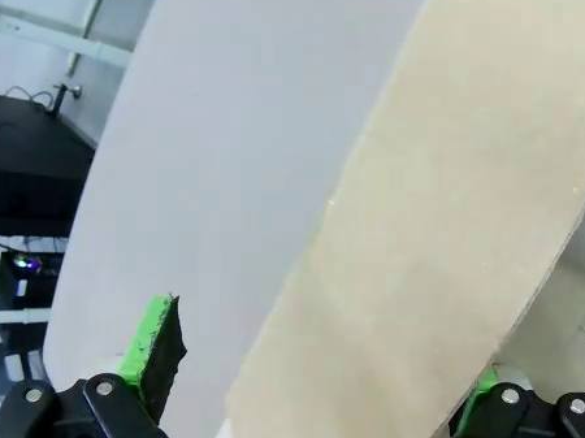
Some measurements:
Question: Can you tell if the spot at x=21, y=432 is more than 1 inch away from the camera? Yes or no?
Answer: Yes

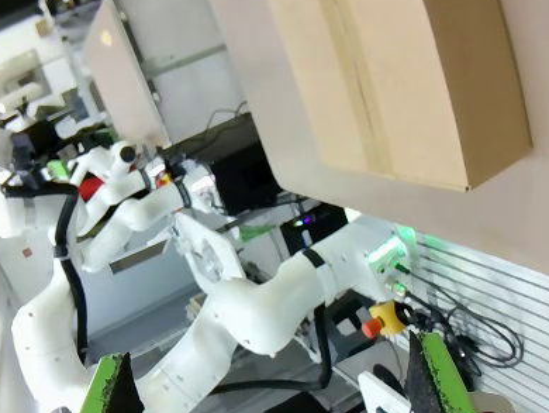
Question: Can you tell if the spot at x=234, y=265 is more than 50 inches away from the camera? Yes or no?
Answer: Yes

